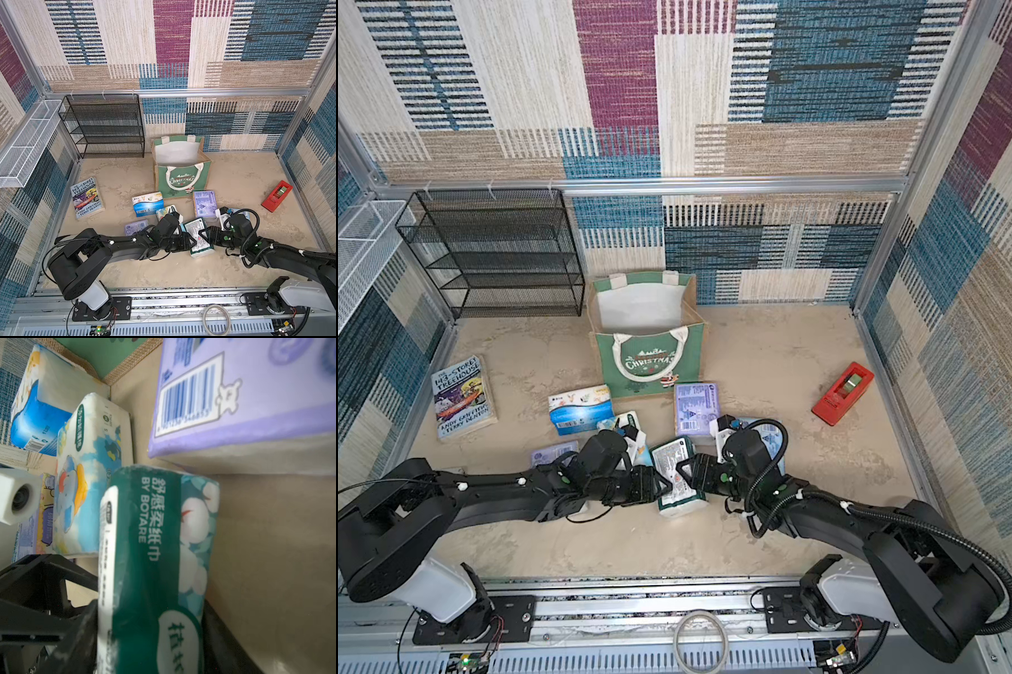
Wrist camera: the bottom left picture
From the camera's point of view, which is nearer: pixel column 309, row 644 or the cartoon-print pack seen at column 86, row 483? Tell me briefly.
Pixel column 309, row 644 is closer to the camera.
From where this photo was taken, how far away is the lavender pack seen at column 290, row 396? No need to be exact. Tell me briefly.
It's 61 mm away.
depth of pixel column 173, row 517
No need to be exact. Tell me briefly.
Maybe 74 mm.
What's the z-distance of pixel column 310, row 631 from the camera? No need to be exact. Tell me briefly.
It's 100 mm away.
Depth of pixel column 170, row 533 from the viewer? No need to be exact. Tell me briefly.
It's roughly 73 mm from the lens.
